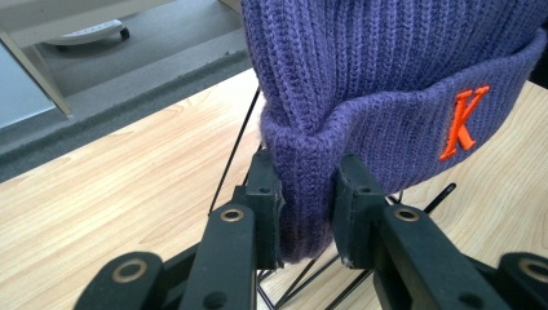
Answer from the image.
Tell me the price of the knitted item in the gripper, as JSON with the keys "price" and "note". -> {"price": null, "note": "The photo doesn't show what it cost."}
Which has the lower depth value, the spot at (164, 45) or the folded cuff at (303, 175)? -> the folded cuff at (303, 175)
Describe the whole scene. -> A black two-fingered gripper is pinching a purple ribbed knit hat with an orange-red letter K on its folded edge. Below it is a light wood-grain surface with some thin black rods or wires on it. A grey floor and part of some furniture are visible at the upper left.
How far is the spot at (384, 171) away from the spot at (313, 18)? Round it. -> 3in
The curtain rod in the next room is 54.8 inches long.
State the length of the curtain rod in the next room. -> 54.8 inches
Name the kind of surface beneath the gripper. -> It is a light-coloured surface with a wood grain.
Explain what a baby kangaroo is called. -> A baby kangaroo is called a joey.
